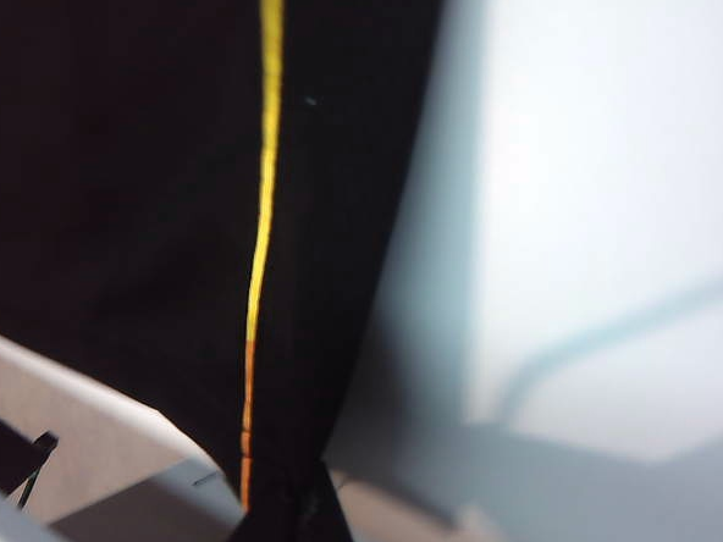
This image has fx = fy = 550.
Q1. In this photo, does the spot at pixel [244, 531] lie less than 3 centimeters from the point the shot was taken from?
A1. nope

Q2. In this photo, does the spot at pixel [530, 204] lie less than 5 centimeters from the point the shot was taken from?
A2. nope

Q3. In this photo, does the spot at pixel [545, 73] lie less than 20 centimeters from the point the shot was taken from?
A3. yep

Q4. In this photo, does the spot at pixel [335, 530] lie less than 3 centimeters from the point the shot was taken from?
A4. nope

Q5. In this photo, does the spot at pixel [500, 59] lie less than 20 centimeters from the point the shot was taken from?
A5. yep

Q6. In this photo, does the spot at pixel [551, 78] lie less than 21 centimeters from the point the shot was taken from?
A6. yep

